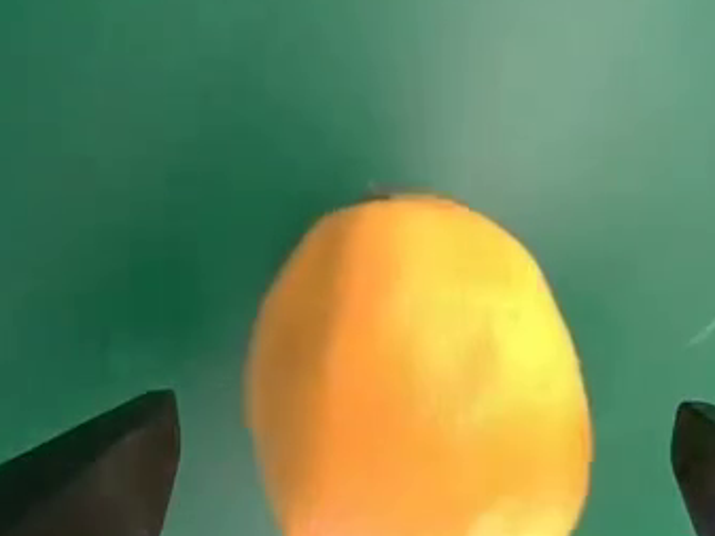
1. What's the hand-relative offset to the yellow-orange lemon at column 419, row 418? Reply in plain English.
To get to the yellow-orange lemon at column 419, row 418: 4mm left, 10mm up and 16mm back.
